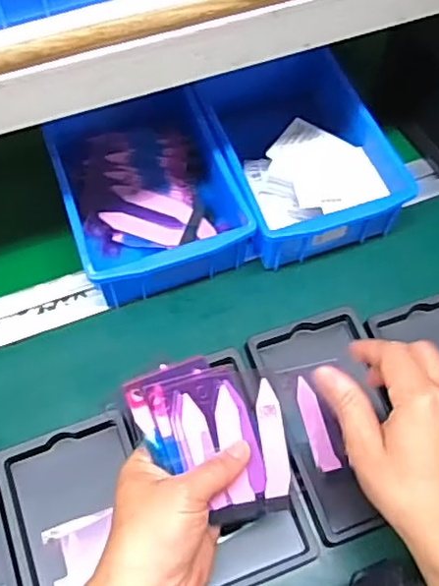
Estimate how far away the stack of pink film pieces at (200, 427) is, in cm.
39.2
